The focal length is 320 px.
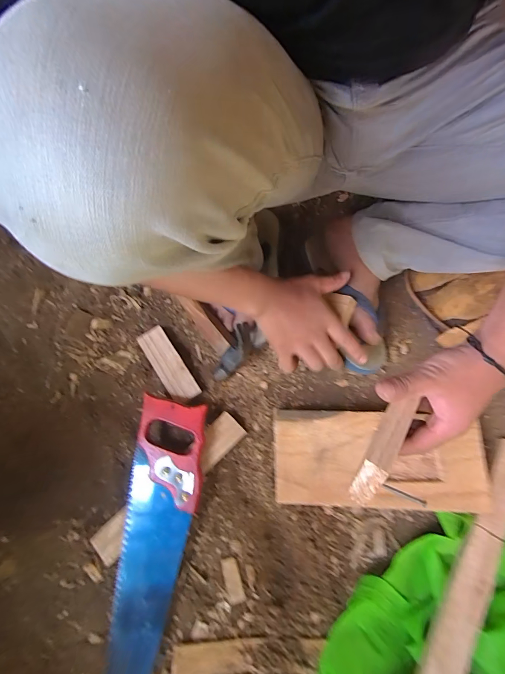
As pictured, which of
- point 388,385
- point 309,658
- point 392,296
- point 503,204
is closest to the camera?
point 388,385

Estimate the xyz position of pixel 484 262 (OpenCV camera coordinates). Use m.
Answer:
(0.266, -0.085, 0.371)

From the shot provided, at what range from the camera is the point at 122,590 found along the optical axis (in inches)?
15.47

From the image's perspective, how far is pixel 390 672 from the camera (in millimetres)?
374

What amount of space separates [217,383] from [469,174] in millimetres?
400

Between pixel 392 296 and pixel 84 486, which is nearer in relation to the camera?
pixel 84 486

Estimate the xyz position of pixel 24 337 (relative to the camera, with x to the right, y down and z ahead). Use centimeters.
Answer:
(-34.9, 0.1, 49.5)

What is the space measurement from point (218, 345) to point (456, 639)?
44.6 cm

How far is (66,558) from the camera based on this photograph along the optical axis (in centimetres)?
41.1

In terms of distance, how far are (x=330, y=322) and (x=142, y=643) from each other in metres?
0.44

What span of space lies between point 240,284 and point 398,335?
29.0cm

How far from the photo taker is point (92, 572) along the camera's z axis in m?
0.41

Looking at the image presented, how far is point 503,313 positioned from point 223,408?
35.3cm

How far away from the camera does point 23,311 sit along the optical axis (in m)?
0.51

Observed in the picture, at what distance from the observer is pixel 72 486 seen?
0.44 meters

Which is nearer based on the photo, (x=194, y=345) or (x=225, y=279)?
(x=225, y=279)

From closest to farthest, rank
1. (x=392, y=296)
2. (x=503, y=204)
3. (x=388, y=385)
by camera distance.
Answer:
(x=388, y=385)
(x=503, y=204)
(x=392, y=296)

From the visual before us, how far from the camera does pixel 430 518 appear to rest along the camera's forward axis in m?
0.44

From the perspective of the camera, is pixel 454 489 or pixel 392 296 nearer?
pixel 454 489

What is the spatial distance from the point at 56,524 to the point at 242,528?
0.792 feet

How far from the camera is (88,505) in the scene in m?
0.44

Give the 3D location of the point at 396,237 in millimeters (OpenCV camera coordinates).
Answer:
(194, -134, 433)

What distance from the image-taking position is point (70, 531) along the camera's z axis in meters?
0.42
